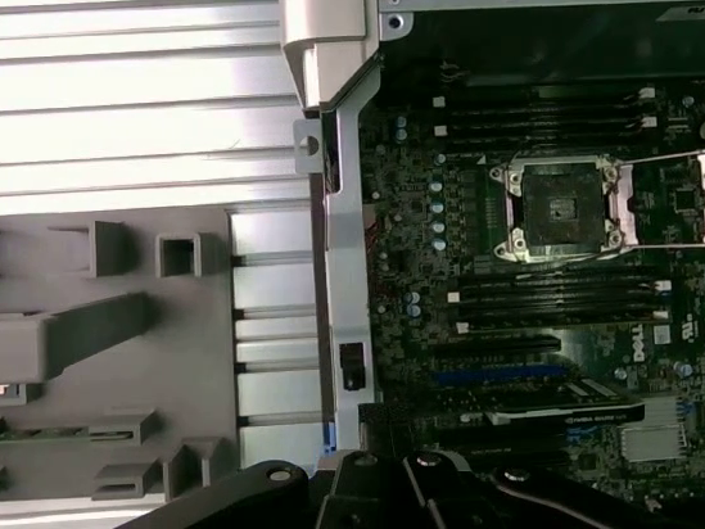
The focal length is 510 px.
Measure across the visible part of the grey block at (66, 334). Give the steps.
Physical size ≈ 2.9 cm
Opposite edges: (61, 310), (73, 363)
Size in the image = √((73 − 61)² + (363 − 310)²) = 54 px
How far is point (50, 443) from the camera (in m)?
0.366
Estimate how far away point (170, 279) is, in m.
0.375
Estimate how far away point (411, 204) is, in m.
0.364
